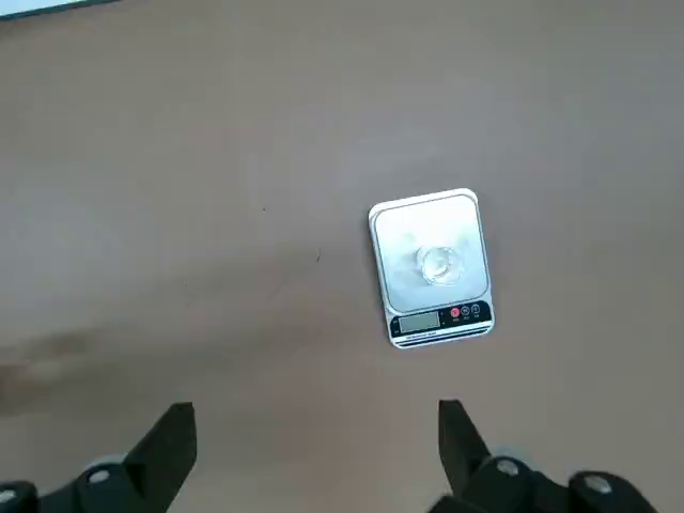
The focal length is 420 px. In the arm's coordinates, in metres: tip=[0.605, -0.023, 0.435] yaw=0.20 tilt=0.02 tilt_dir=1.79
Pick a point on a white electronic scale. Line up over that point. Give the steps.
White electronic scale: pixel (430, 265)
Where the gripper would land: (338, 268)
Error right in the picture ≈ 0.122 m
Error up in the picture ≈ 0.007 m
Picture right, in the arm's axes = (cos(yaw), sin(yaw)) = (cos(0.20), sin(0.20)) = (0.980, 0.199)
Picture up, in the arm's axes = (-sin(yaw), cos(yaw)) = (-0.199, 0.980)
Move = error right · picture right + error up · picture up = 0.122 · (0.980, 0.199) + 0.007 · (-0.199, 0.980) = (0.118, 0.031) m
Target = tip + move = (0.605, -0.023) + (0.118, 0.031) = (0.723, 0.008) m
Distance to move = √(0.118² + 0.031²) = 0.122 m
Already lined up (within 0.02 m)? 0.122 ≥ 0.02, so no
